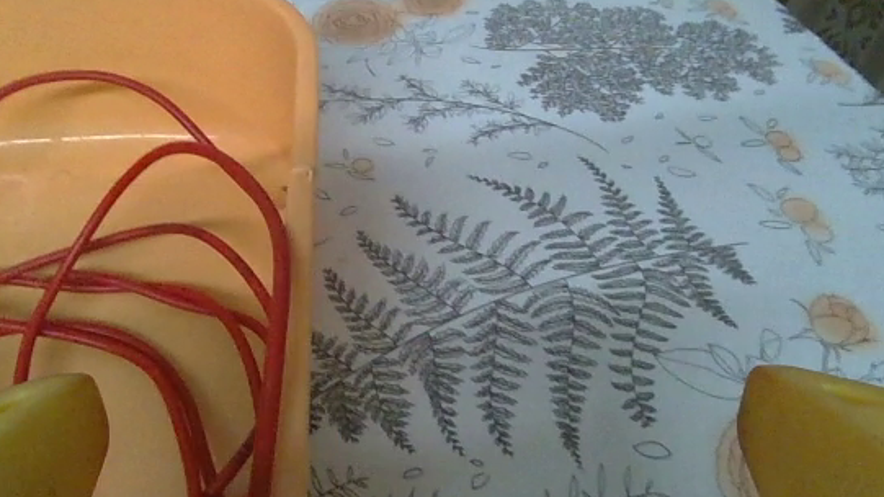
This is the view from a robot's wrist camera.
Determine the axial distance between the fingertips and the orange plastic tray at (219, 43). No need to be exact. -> 0.13 meters along the approach axis.
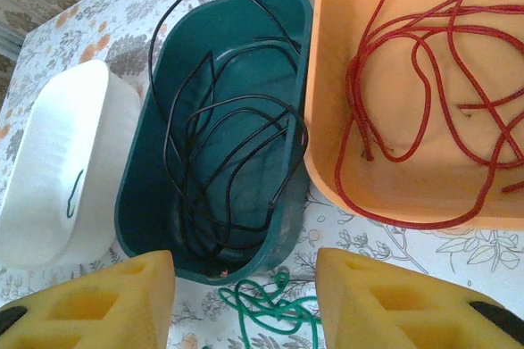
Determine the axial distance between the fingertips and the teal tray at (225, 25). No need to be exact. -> 0.30 meters along the approach axis.
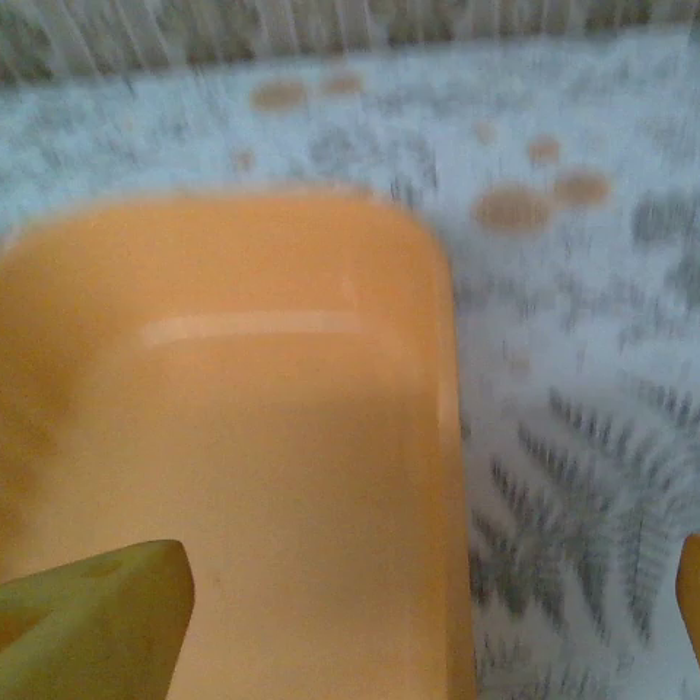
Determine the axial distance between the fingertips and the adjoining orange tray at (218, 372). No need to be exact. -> 0.14 meters along the approach axis.
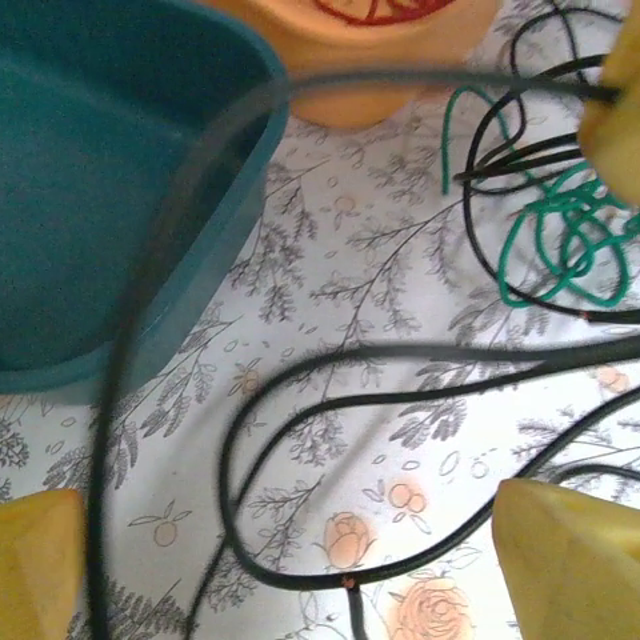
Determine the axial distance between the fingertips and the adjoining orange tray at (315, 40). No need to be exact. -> 0.16 meters along the approach axis.
